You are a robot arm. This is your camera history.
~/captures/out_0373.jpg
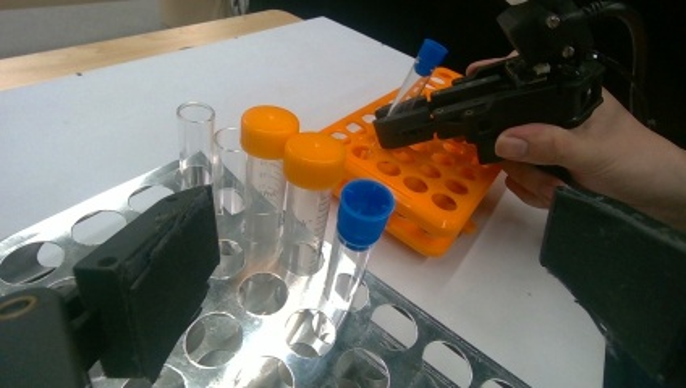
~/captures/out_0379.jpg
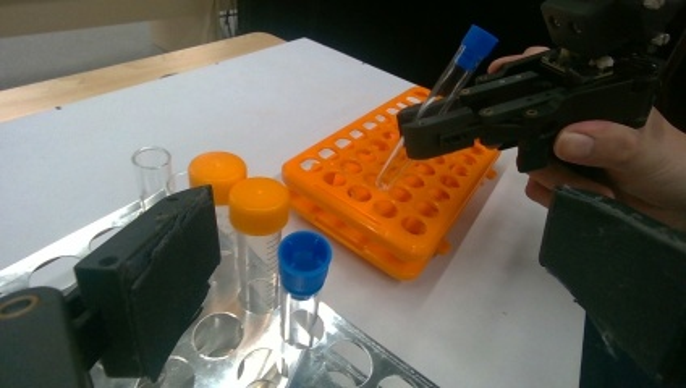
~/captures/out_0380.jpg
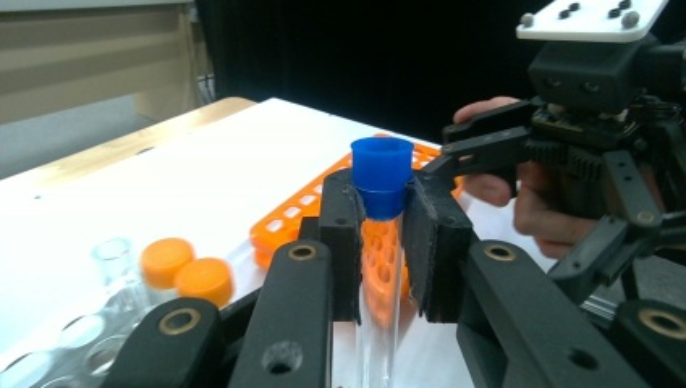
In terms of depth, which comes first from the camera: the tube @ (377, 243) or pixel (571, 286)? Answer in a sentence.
The tube @ (377, 243) is in front.
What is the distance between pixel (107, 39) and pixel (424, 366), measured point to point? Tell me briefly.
About 67.7 inches, straight-line.
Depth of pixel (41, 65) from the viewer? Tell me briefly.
Roughly 50.2 inches.
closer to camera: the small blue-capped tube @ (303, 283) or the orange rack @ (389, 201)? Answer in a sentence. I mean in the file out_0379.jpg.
The small blue-capped tube is closer.
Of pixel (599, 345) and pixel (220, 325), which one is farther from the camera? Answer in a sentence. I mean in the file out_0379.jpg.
Pixel (599, 345) is the farther one.
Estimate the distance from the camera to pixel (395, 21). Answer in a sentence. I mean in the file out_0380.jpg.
That's 41.7 inches.
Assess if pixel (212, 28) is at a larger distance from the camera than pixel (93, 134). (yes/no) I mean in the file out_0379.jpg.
Yes.
